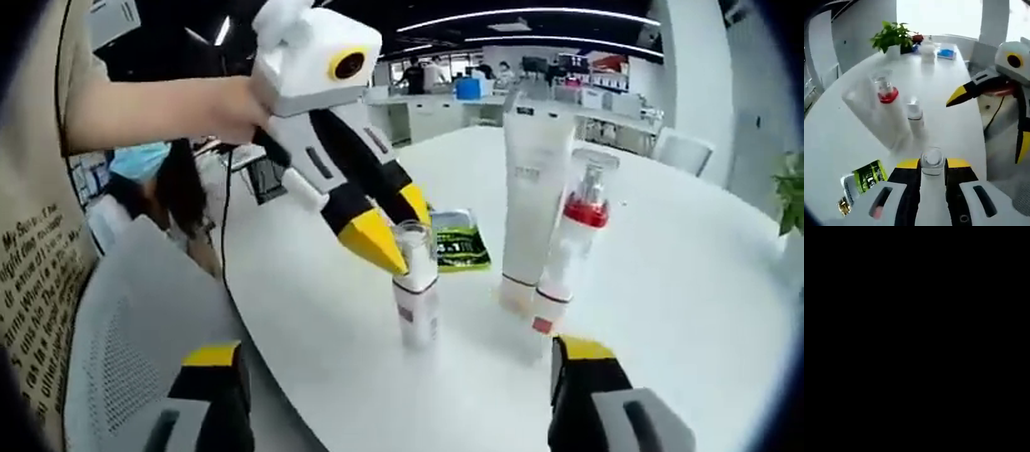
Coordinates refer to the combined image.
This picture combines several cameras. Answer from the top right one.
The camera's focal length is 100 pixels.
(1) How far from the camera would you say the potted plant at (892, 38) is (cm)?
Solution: 61.8
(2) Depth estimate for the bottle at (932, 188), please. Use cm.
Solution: 16.7
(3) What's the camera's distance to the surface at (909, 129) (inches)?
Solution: 11.0
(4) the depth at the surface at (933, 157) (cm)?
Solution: 10.6
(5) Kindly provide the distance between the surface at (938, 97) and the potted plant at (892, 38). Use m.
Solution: 0.670
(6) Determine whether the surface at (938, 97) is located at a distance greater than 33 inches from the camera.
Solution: no
